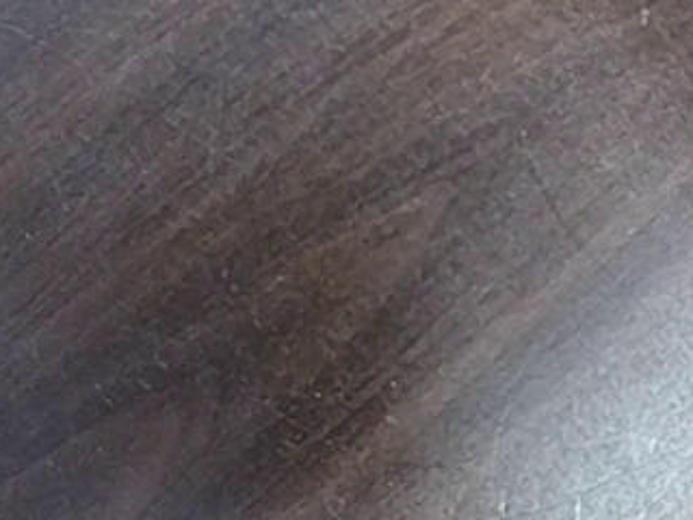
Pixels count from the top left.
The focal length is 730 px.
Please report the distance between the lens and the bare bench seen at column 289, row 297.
0.177 m

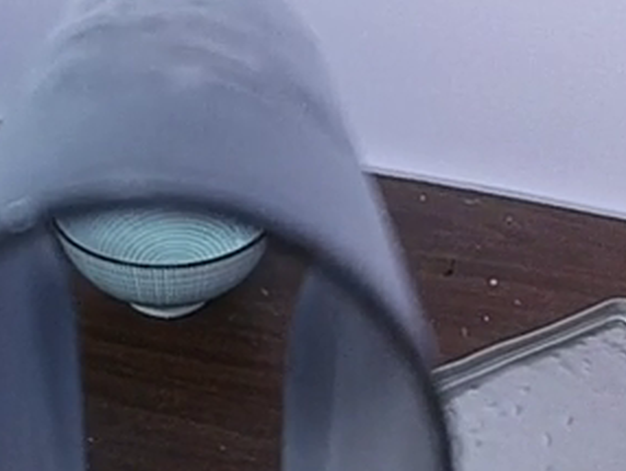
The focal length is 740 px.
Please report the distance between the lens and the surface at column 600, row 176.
0.515 m

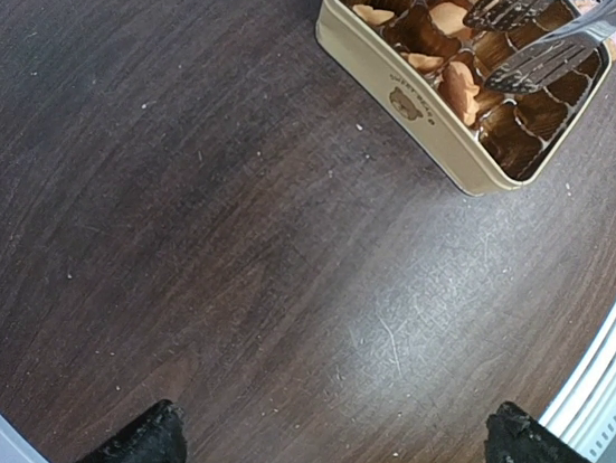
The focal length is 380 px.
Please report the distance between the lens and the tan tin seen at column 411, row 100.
0.220 m

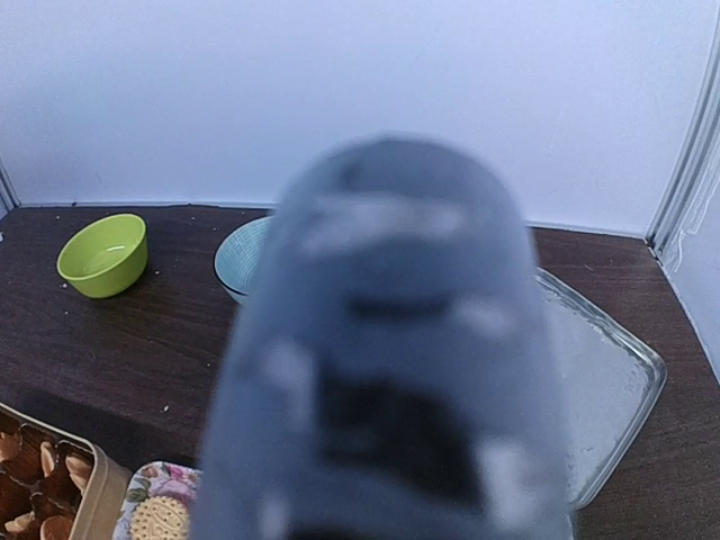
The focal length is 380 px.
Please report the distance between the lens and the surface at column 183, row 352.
0.307 m

